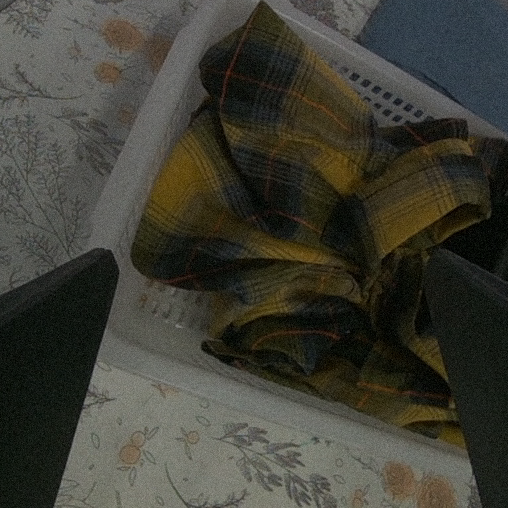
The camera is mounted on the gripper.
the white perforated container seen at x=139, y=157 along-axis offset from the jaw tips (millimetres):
122
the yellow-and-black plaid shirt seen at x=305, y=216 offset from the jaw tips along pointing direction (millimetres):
119
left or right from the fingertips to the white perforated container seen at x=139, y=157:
left
